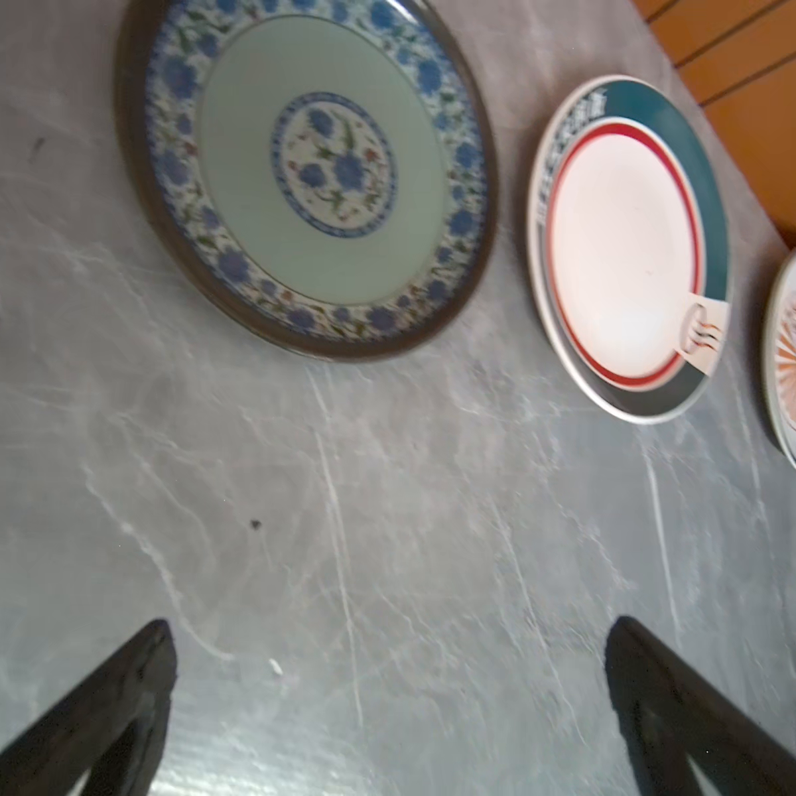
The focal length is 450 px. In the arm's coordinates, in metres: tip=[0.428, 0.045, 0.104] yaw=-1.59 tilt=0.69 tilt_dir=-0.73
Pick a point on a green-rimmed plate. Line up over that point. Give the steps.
Green-rimmed plate: at (627, 254)
Going straight down, the gripper lands at: (278, 538)
Offset right in the picture ~ 0.208 m
Offset up in the picture ~ 0.134 m
Picture right, in the arm's axes = (cos(yaw), sin(yaw)) = (cos(-1.59), sin(-1.59)) = (-0.019, -1.000)
Picture up, in the arm's axes = (-sin(yaw), cos(yaw)) = (1.000, -0.019)
Move = offset right * picture right + offset up * picture up = 0.208 * (-0.019, -1.000) + 0.134 * (1.000, -0.019) = (0.130, -0.211) m
Goal = tip + move = (0.428, 0.045) + (0.130, -0.211) = (0.558, -0.166) m
Distance to move = sqrt(0.130**2 + (-0.211)**2) = 0.248 m
Already lined up (within 0.02 m)? 0.248 >= 0.02, so no
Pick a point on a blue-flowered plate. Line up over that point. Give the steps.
Blue-flowered plate: at (317, 173)
Going straight down, the gripper lands at: (278, 538)
Offset right in the picture ~ 0.014 m
Offset up in the picture ~ 0.137 m
Picture right, in the arm's axes = (cos(yaw), sin(yaw)) = (cos(-1.59), sin(-1.59)) = (-0.019, -1.000)
Picture up, in the arm's axes = (-sin(yaw), cos(yaw)) = (1.000, -0.019)
Move = offset right * picture right + offset up * picture up = 0.014 * (-0.019, -1.000) + 0.137 * (1.000, -0.019) = (0.137, -0.017) m
Goal = tip + move = (0.428, 0.045) + (0.137, -0.017) = (0.565, 0.028) m
Distance to move = sqrt(0.137**2 + (-0.017)**2) = 0.138 m
Already lined up (within 0.02 m)? 0.138 >= 0.02, so no
